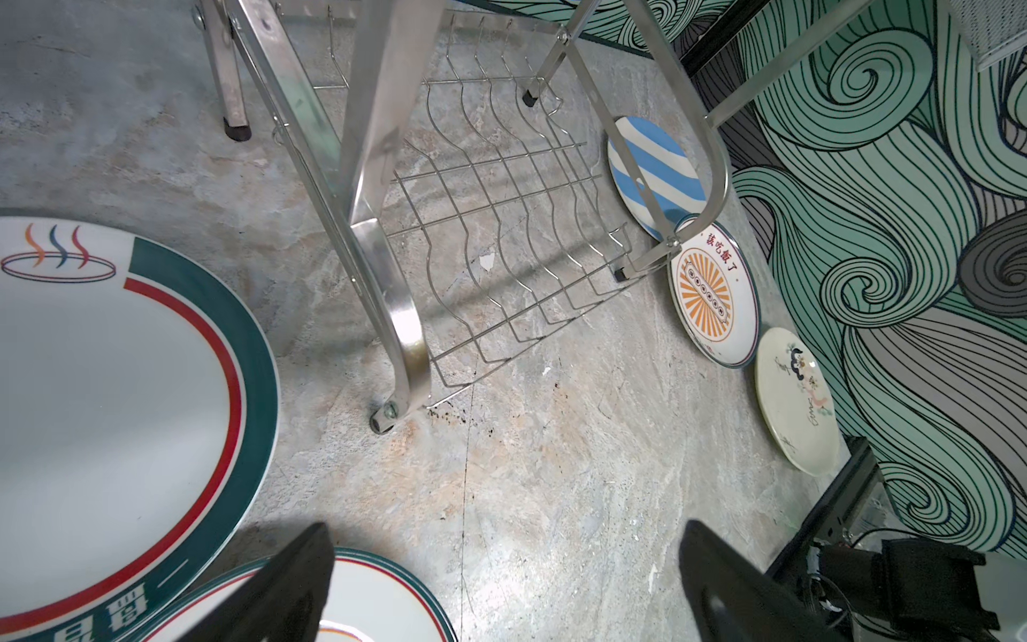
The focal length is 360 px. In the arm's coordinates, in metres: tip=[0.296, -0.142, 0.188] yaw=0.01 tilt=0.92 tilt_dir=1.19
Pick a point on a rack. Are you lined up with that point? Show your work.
Rack: pixel (479, 242)
Where the gripper would land if lowered straight down: (383, 499)
Error right in the picture ≈ 0.065 m
Error up in the picture ≈ 0.207 m
Picture right, in the arm's axes = (cos(yaw), sin(yaw)) = (cos(0.01), sin(0.01)) = (1.000, 0.010)
Picture up, in the arm's axes = (-sin(yaw), cos(yaw)) = (-0.010, 1.000)
Move = error right · picture right + error up · picture up = 0.065 · (1.000, 0.010) + 0.207 · (-0.010, 1.000) = (0.063, 0.208) m
New position = tip + move = (0.296, -0.142) + (0.063, 0.208) = (0.359, 0.066) m
Length of the move = √(0.063² + 0.208²) = 0.217 m
Lined up (within 0.02 m)? 0.217 ≥ 0.02, so no
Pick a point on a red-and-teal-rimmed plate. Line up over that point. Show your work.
Red-and-teal-rimmed plate: pixel (140, 375)
Where the gripper would land if lowered straight down: (383, 499)
Error right in the picture ≈ -0.139 m
Error up in the picture ≈ 0.064 m
Picture right, in the arm's axes = (cos(yaw), sin(yaw)) = (cos(0.01), sin(0.01)) = (1.000, 0.010)
Picture up, in the arm's axes = (-sin(yaw), cos(yaw)) = (-0.010, 1.000)
Move = error right · picture right + error up · picture up = -0.139 · (1.000, 0.010) + 0.064 · (-0.010, 1.000) = (-0.140, 0.063) m
New position = tip + move = (0.296, -0.142) + (-0.140, 0.063) = (0.156, -0.079) m
Length of the move = √((-0.140)² + 0.063²) = 0.154 m
Already lined up (within 0.02 m)? 0.154 ≥ 0.02, so no
